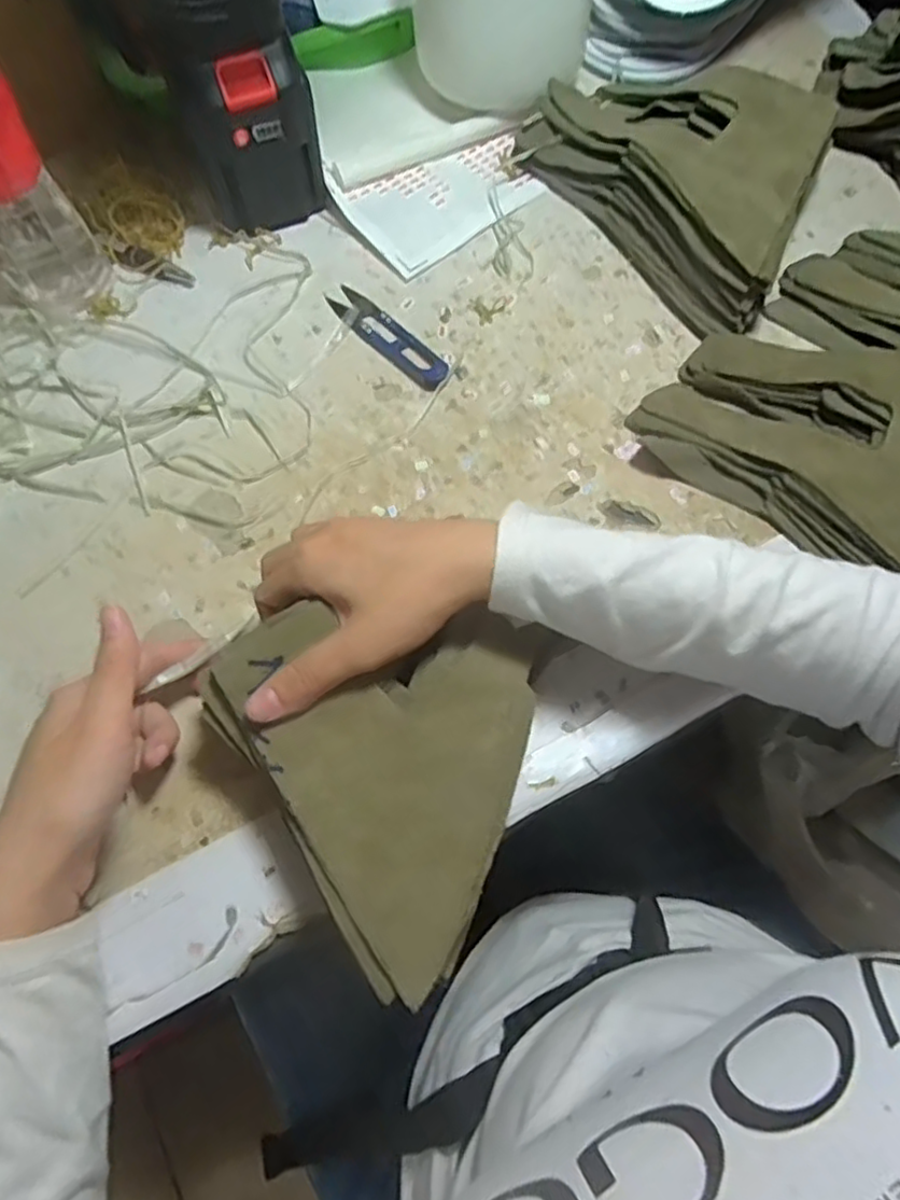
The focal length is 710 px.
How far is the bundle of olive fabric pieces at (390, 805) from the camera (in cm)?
30.5
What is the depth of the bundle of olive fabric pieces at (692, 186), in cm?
46.8
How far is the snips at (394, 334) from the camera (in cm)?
45.4
